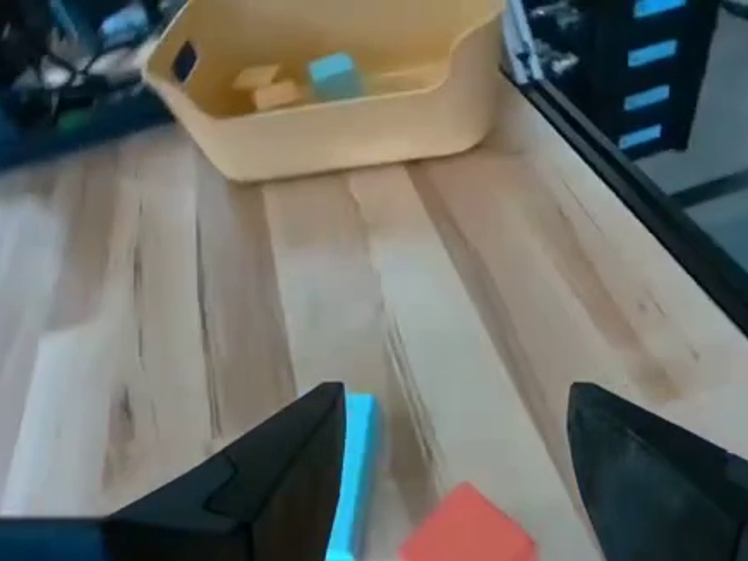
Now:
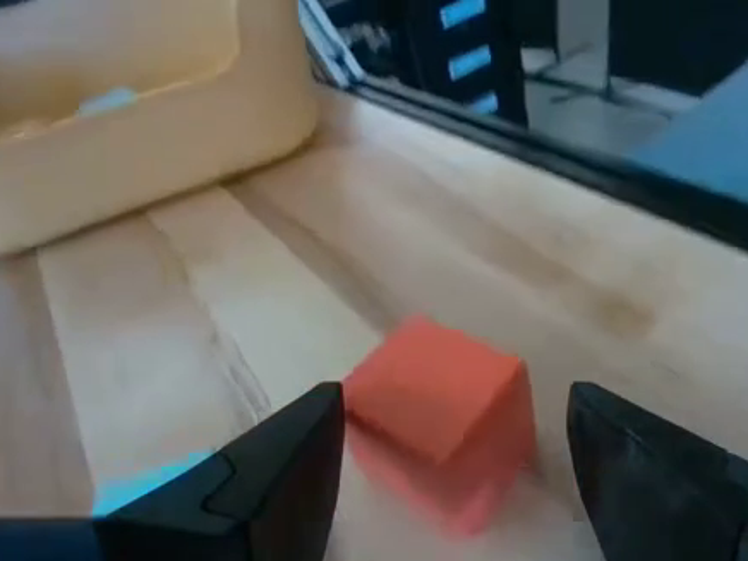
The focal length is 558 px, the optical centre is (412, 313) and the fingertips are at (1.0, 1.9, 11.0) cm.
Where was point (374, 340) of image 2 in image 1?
[488, 348]
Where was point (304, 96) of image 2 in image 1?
[484, 107]
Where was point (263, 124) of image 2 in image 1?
[448, 128]
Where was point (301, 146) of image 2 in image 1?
[473, 146]
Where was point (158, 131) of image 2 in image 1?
[371, 123]
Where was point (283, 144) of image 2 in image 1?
[459, 146]
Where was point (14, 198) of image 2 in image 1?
[260, 150]
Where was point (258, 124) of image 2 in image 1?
[444, 129]
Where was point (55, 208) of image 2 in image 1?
[284, 161]
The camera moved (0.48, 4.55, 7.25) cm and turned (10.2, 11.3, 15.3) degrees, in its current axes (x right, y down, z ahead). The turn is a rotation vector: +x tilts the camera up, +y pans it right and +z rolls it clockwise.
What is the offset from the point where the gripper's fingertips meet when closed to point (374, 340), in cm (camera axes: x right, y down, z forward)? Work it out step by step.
Same point in image 1: (488, 348)
Lens distortion: small
Without the rotation = (488, 348) rotated by (-10.2, -11.3, -15.3) degrees = (399, 441)
Disparity in y = 441 - 340 = 101 px
Pixels from centre = 441 - 313 = 128 px
Depth = (focal length · move down - pixels from centre · move ahead) / disparity = (558 · 4.55 - 128 · 7.25) / 101 = (2538.9 - 928) / 101 = 1610.9 / 101 = 15.9 cm
Right of the camera = (x - centre x) · depth / focal length = (374 - 412) · 15.9 / 558 = -1.1 cm
Down from the camera = (y - centre y) · depth / focal length = (340 - 313) · 15.9 / 558 = 0.8 cm
Offset = (right, down, depth) - fingertips = (-1.1, 0.8, 15.9) - (1.0, 1.9, 11.0) = (-2.1, -1.1, 4.9) cm
Between the fingers? no
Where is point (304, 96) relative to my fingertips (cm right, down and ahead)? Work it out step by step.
Same point in image 1: (484, 107)
Lens distortion: small
Without the rotation = (484, 107) rotated by (-10.2, -11.3, -15.3) degrees = (332, 216)
Disparity in y = 216 - 96 = 120 px
Pixels from centre = 216 - 313 = -97 px
Depth = (focal length · move down - pixels from centre · move ahead) / disparity = (558 · 4.55 - (-97) · 7.25) / 120 = (2538.9 - (-703.25)) / 120 = 3242.15 / 120 = 27.0 cm
Right of the camera = (x - centre x) · depth / focal length = (304 - 412) · 27.0 / 558 = -5.2 cm
Down from the camera = (y - centre y) · depth / focal length = (96 - 313) · 27.0 / 558 = -10.5 cm
Offset = (right, down, depth) - fingertips = (-5.2, -10.5, 27.0) - (1.0, 1.9, 11.0) = (-6.2, -12.4, 16.0) cm
Between the fingers? no
